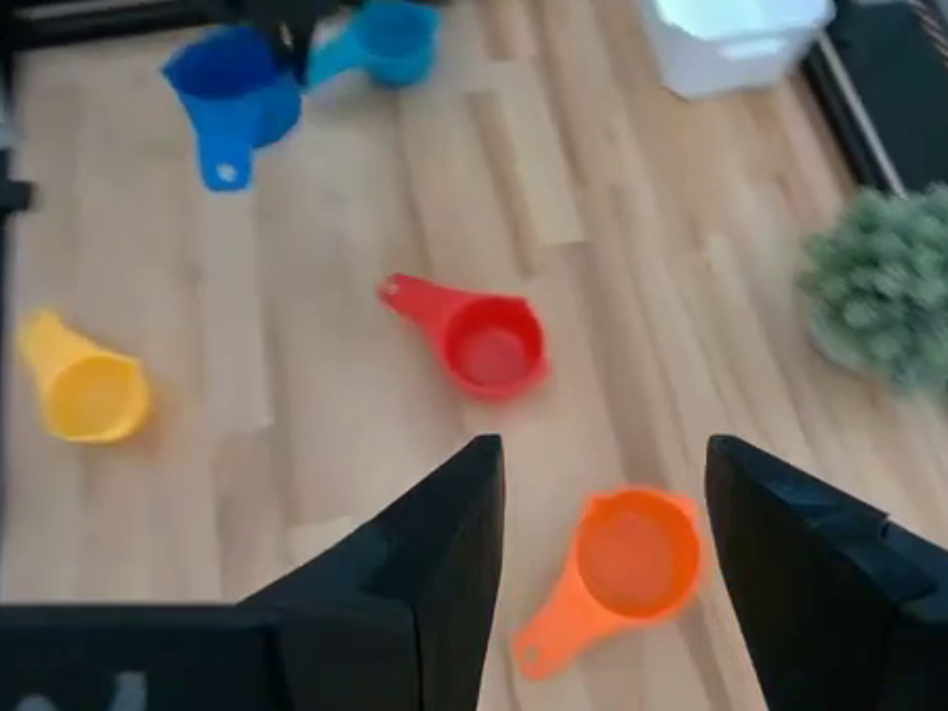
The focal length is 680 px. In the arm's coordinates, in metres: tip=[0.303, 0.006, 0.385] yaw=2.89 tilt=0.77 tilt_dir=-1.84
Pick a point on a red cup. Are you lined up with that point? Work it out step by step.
Red cup: pixel (482, 327)
Going straight down, the gripper lands at: (553, 590)
Gap right in the picture ≈ -0.055 m
Gap up in the picture ≈ 0.194 m
Picture right, in the arm's axes = (cos(yaw), sin(yaw)) = (cos(2.89), sin(2.89)) = (-0.969, 0.249)
Picture up, in the arm's axes = (-sin(yaw), cos(yaw)) = (-0.249, -0.969)
Move = gap right × picture right + gap up × picture up = -0.055 × (-0.969, 0.249) + 0.194 × (-0.249, -0.969) = (0.005, -0.202) m
Goal = tip + move = (0.303, 0.006) + (0.005, -0.202) = (0.308, -0.196) m
Length of the move = √(0.005² + (-0.202)²) = 0.202 m
Lined up (within 0.02 m)? 0.202 ≥ 0.02, so no
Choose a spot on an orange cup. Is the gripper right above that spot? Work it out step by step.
Orange cup: pixel (627, 583)
Going straight down, the gripper lands at: (553, 590)
Gap right in the picture ≈ 0.052 m
Gap up in the picture ≈ 0.007 m
Picture right, in the arm's axes = (cos(yaw), sin(yaw)) = (cos(2.89), sin(2.89)) = (-0.969, 0.249)
Picture up, in the arm's axes = (-sin(yaw), cos(yaw)) = (-0.249, -0.969)
Move = gap right × picture right + gap up × picture up = 0.052 × (-0.969, 0.249) + 0.007 × (-0.249, -0.969) = (-0.052, 0.006) m
Goal = tip + move = (0.303, 0.006) + (-0.052, 0.006) = (0.251, 0.012) m
Length of the move = √((-0.052)² + 0.006²) = 0.052 m
Lined up (within 0.02 m)? 0.052 ≥ 0.02, so no
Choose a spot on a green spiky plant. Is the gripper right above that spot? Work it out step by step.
Green spiky plant: pixel (921, 278)
Going straight down, the gripper lands at: (553, 590)
Gap right in the picture ≈ 0.234 m
Gap up in the picture ≈ 0.184 m
Picture right, in the arm's axes = (cos(yaw), sin(yaw)) = (cos(2.89), sin(2.89)) = (-0.969, 0.249)
Picture up, in the arm's axes = (-sin(yaw), cos(yaw)) = (-0.249, -0.969)
Move = gap right × picture right + gap up × picture up = 0.234 × (-0.969, 0.249) + 0.184 × (-0.249, -0.969) = (-0.273, -0.120) m
Goal = tip + move = (0.303, 0.006) + (-0.273, -0.120) = (0.030, -0.114) m
Length of the move = √((-0.273)² + (-0.120)²) = 0.298 m
Lined up (within 0.02 m)? 0.298 ≥ 0.02, so no
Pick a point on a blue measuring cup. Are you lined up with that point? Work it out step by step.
Blue measuring cup: pixel (234, 131)
Going straight down, the gripper lands at: (553, 590)
Gap right in the picture ≈ -0.199 m
Gap up in the picture ≈ 0.257 m
Picture right, in the arm's axes = (cos(yaw), sin(yaw)) = (cos(2.89), sin(2.89)) = (-0.969, 0.249)
Picture up, in the arm's axes = (-sin(yaw), cos(yaw)) = (-0.249, -0.969)
Move = gap right × picture right + gap up × picture up = -0.199 × (-0.969, 0.249) + 0.257 × (-0.249, -0.969) = (0.129, -0.299) m
Goal = tip + move = (0.303, 0.006) + (0.129, -0.299) = (0.432, -0.293) m
Length of the move = √(0.129² + (-0.299)²) = 0.326 m
Lined up (within 0.02 m)? 0.326 ≥ 0.02, so no
